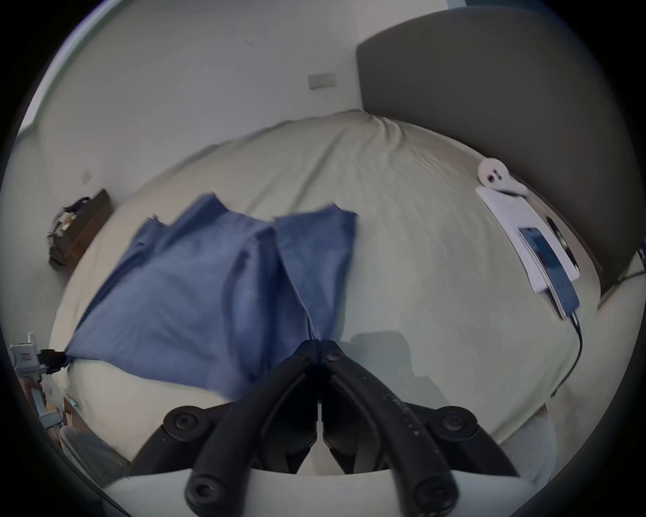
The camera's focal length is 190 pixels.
camera to the point at [445, 287] longer than camera to the point at [326, 121]? -> nope
camera to the point at [426, 299] longer than camera to the point at [276, 206]? -> nope
camera to the point at [314, 350] longer than camera to the point at [444, 168]? -> nope
The point at [444, 208]: more than 10 centimetres from the lens or not? -> yep
